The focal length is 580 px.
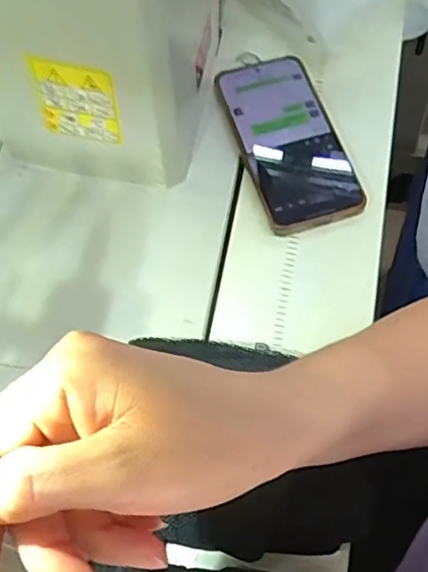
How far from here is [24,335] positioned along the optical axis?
40.5 centimetres

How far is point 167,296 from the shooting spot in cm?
42.5

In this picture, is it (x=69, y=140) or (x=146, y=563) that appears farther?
(x=69, y=140)

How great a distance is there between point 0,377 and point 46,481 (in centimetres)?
23.5

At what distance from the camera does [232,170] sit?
1.542ft

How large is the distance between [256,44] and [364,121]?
4.77 inches

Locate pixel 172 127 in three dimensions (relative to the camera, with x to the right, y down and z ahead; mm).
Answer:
(-25, -100, 412)

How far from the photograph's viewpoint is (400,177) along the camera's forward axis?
127.6cm

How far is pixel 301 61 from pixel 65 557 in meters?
0.440

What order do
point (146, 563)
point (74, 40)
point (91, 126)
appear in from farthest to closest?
point (91, 126)
point (74, 40)
point (146, 563)

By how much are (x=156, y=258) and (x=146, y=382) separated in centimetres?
25.9

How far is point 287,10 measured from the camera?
1.738 ft

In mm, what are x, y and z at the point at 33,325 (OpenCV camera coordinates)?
(-119, 29, 408)

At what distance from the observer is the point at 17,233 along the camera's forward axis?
444 mm

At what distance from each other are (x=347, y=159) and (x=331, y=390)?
287 mm

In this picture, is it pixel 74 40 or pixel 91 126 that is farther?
pixel 91 126

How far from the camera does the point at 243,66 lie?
20.46 inches

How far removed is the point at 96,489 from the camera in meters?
0.174

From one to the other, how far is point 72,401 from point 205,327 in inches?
9.06

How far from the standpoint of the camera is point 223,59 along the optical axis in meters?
0.539

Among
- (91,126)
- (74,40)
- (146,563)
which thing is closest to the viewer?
(146,563)

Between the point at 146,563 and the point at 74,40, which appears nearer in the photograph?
the point at 146,563

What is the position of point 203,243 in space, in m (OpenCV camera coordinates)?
(-0.006, -0.029, 0.449)
